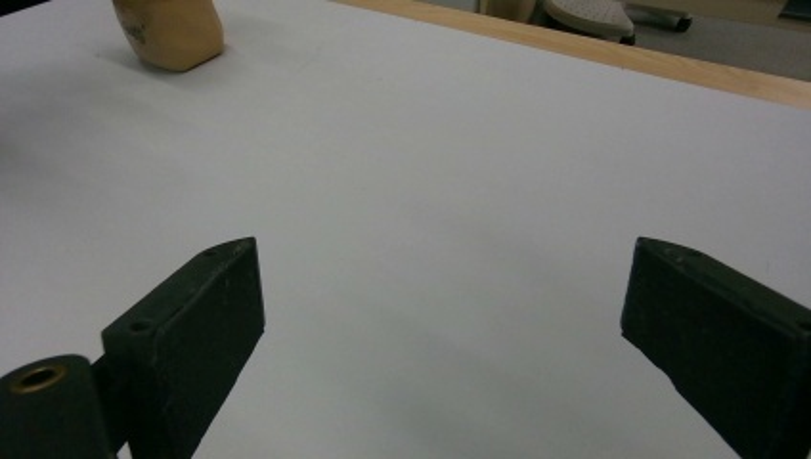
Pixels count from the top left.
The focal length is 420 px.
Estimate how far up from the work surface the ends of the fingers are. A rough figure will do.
3 inches.
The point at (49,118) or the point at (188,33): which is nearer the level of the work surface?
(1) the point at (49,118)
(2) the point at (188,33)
(1) the point at (49,118)
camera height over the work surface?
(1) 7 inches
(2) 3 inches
(1) 7 inches
